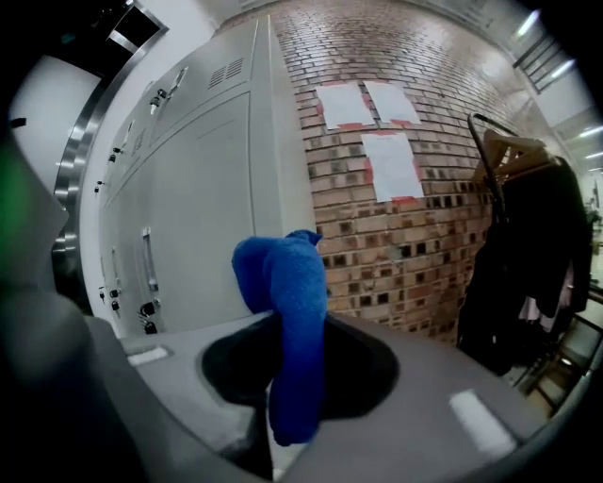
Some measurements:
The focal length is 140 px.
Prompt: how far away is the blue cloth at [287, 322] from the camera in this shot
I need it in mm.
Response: 85 mm

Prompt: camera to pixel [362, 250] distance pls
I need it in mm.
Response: 517 mm

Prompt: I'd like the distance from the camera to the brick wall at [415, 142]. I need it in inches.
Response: 17.7 in

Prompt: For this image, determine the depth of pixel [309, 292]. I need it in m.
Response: 0.091 m

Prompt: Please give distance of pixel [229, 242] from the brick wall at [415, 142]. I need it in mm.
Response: 775 mm

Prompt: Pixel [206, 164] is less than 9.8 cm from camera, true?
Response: no

